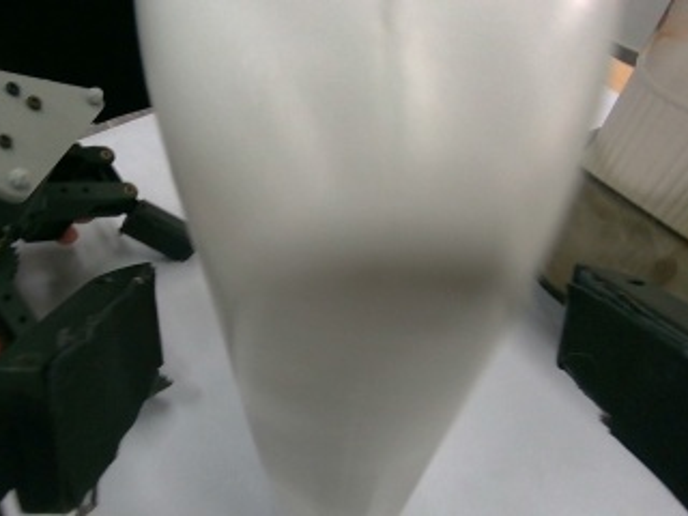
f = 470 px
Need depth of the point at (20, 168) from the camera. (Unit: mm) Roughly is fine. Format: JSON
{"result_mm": 145}

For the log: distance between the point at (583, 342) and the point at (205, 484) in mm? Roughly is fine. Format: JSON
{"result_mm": 168}

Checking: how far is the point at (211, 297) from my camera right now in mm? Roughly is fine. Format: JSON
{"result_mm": 251}

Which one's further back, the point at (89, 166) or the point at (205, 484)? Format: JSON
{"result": "point at (89, 166)"}

